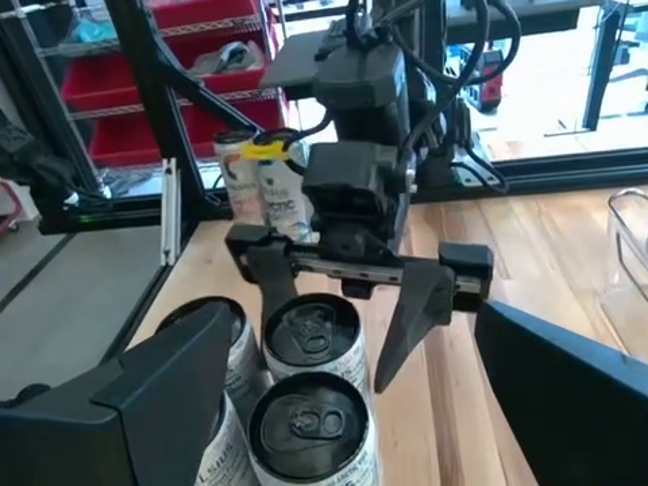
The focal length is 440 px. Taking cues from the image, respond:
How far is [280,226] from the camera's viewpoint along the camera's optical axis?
0.53 meters

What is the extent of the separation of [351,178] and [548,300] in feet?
0.97

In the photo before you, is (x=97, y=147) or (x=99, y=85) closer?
(x=99, y=85)

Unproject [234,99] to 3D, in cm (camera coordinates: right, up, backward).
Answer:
(-46.2, 73.9, -224.2)

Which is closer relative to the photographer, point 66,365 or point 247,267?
point 247,267

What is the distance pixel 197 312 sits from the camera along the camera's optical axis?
9.7 cm

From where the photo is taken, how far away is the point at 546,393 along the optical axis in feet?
0.26

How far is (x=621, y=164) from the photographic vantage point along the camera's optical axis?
2.022ft

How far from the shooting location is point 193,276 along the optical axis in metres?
0.56

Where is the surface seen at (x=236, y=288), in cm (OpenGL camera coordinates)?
(-10.6, -5.5, -52.9)

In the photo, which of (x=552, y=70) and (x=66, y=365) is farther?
(x=552, y=70)

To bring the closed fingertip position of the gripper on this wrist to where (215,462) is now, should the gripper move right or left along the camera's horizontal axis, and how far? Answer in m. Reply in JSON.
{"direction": "left", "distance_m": 0.058}

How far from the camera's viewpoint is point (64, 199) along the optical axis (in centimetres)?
70.3

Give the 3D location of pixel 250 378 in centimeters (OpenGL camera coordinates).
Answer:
(-4.1, -7.5, -24.3)

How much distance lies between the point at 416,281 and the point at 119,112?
8.294ft

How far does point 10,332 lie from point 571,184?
2.18 m

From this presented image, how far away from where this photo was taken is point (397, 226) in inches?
11.74

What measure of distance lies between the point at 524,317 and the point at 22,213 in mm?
3345

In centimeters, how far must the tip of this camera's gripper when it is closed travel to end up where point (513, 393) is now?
3.8

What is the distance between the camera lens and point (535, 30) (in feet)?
3.28

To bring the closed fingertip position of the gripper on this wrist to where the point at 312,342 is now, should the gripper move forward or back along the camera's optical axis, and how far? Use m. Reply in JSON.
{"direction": "forward", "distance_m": 0.122}

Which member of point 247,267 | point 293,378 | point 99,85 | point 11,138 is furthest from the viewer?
point 99,85

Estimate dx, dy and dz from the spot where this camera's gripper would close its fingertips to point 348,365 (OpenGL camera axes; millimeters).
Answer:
(4, -44, -117)

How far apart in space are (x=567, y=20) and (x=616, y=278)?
78.6 cm

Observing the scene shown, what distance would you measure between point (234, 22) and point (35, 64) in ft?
3.66

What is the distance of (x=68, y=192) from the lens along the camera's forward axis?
0.70 metres

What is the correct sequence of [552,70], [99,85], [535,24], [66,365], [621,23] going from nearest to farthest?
1. [535,24]
2. [66,365]
3. [621,23]
4. [99,85]
5. [552,70]
